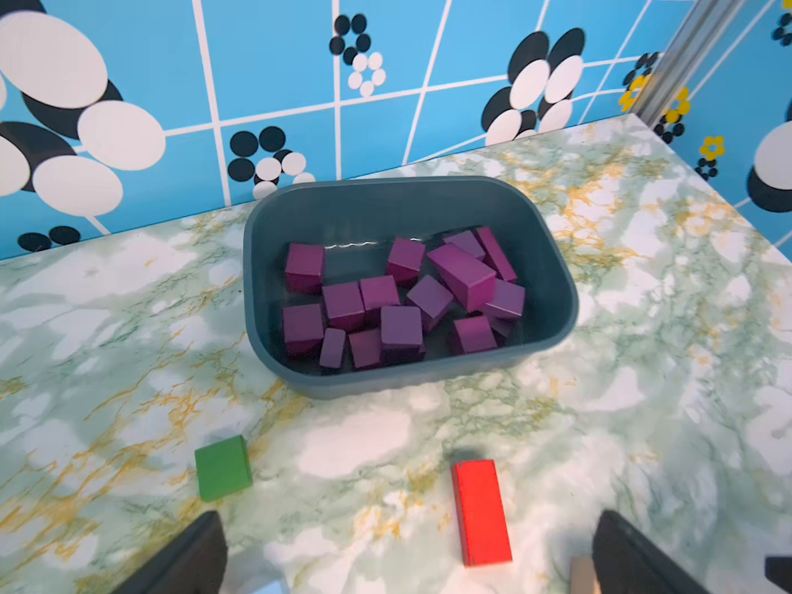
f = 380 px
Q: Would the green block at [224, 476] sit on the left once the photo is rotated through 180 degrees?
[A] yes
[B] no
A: B
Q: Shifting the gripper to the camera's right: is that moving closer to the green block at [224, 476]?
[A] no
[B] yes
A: A
